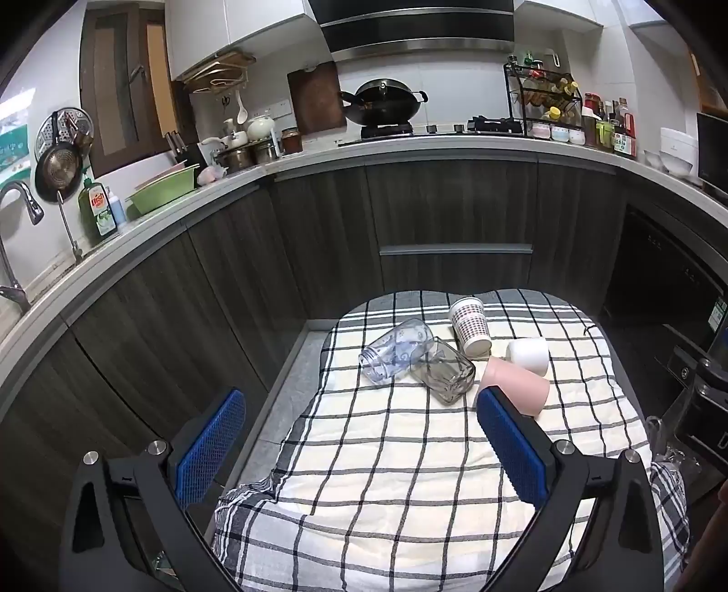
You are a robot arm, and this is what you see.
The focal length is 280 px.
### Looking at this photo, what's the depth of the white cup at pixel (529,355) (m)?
0.380 meters

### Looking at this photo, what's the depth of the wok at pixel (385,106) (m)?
0.852 meters

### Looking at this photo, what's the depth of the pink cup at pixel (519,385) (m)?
0.340 meters

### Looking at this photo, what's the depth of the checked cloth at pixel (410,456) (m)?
0.350 meters

